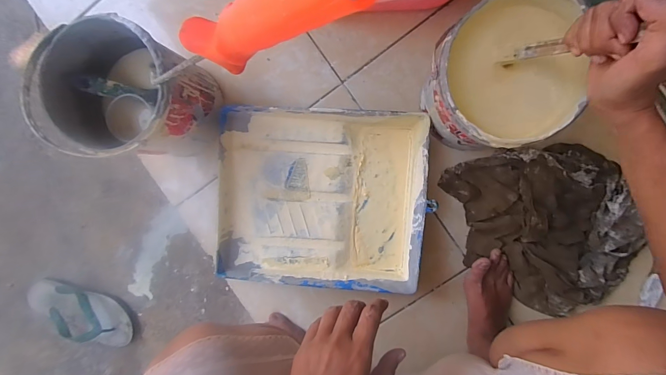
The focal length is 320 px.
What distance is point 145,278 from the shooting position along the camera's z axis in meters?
0.706

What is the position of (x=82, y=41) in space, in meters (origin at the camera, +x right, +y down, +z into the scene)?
(-0.352, -0.205, 0.459)

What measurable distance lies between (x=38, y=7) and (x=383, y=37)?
0.687 meters

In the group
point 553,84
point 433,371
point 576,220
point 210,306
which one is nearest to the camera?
point 553,84

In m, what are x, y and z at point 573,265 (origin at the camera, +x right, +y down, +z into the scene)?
(0.399, 0.128, 0.522)

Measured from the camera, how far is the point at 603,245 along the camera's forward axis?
0.506 m

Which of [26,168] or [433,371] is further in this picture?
[26,168]

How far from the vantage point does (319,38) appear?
1.890 feet

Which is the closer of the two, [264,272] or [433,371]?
[433,371]

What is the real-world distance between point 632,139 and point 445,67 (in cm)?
19.1

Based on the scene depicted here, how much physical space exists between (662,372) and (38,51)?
689mm

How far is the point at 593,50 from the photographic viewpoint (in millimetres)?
277

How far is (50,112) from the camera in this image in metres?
0.444

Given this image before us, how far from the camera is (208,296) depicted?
69.6cm

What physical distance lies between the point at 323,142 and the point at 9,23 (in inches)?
30.79

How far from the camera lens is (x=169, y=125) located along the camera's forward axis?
46.2cm

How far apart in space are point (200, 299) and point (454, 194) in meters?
0.564

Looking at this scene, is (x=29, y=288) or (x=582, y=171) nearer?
(x=582, y=171)

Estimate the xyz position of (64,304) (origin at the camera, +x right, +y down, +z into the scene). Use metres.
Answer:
(-0.579, 0.252, 0.701)

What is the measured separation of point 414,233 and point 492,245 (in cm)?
14.8

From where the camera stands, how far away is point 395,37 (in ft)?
1.838

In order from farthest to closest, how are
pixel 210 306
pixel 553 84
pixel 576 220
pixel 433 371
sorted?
pixel 210 306, pixel 576 220, pixel 433 371, pixel 553 84

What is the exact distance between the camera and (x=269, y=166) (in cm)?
55.0
